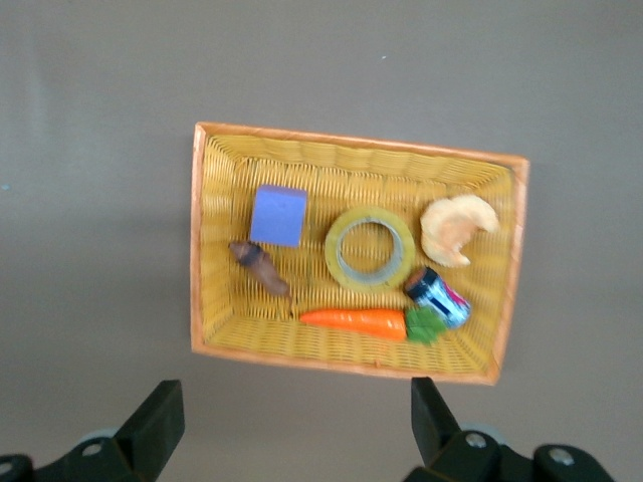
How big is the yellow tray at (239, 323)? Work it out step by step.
Actual span ≈ 39.8 cm
Edge pixels: (190, 238), (518, 272)
Apparent span = √((518 − 190)² + (272 − 238)²) = 330 px
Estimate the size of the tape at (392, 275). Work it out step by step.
Actual span ≈ 11.7 cm
Edge pixels: (325, 249), (415, 249)
Apparent span = 415 − 325 = 90 px
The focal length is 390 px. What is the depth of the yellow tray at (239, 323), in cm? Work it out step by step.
Depth = focal length × actual span / apparent span = 390 × 39.8 / 330 = 47.0 cm
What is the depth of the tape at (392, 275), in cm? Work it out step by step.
Depth = focal length × actual span / apparent span = 390 × 11.7 / 90 = 50.7 cm
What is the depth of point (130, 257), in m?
0.536
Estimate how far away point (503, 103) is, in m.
0.501
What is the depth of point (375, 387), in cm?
55.5
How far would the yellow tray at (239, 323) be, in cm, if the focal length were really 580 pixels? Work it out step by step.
Depth = focal length × actual span / apparent span = 580 × 39.8 / 330 = 70.0 cm
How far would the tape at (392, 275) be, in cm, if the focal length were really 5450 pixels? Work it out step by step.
Depth = focal length × actual span / apparent span = 5450 × 11.7 / 90 = 708.5 cm
